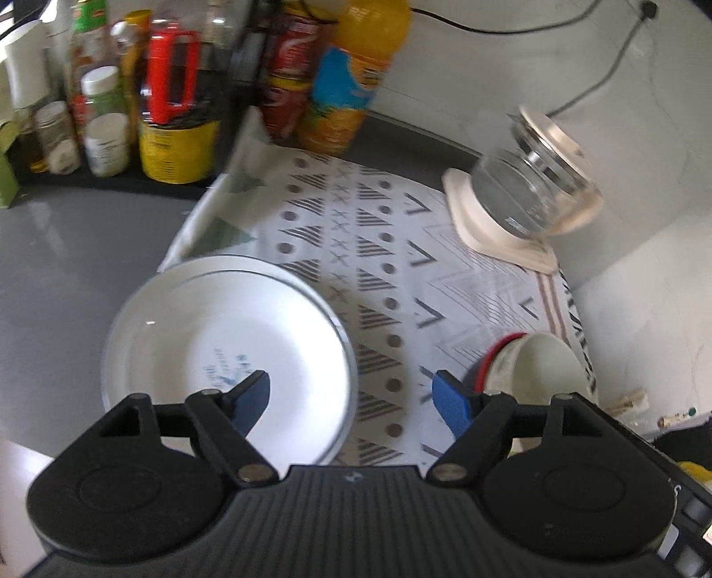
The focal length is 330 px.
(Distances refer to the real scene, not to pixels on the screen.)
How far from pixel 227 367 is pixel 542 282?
49.0cm

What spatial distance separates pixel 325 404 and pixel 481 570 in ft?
0.77

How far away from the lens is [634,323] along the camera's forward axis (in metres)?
0.76

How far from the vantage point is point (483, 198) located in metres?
0.42

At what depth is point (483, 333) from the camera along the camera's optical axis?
1.282 ft

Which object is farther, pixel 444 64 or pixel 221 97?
pixel 444 64

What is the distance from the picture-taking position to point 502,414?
0.276 feet

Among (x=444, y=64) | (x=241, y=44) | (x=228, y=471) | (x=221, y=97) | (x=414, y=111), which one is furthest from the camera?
(x=414, y=111)

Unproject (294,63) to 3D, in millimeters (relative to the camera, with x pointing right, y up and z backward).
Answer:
(-69, 281, -323)

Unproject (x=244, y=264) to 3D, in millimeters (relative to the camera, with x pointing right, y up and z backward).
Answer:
(-95, 29, -281)

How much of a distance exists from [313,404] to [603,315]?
3.504 feet

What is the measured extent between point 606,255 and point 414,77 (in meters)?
0.84

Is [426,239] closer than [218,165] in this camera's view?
No

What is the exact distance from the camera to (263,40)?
313 mm

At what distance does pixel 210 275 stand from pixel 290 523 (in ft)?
0.86

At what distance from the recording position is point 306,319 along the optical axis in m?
0.29

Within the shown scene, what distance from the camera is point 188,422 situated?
0.09 metres

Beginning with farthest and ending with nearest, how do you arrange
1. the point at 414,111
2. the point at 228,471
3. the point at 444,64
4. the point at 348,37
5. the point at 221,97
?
the point at 414,111 > the point at 444,64 > the point at 348,37 > the point at 221,97 > the point at 228,471

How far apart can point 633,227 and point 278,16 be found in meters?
0.99

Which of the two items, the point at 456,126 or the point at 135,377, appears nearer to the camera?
the point at 135,377

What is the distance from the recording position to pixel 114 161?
28.1 centimetres

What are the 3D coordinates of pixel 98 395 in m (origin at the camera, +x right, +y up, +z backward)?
(-0.221, -0.085, -0.218)

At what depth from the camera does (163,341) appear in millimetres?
247
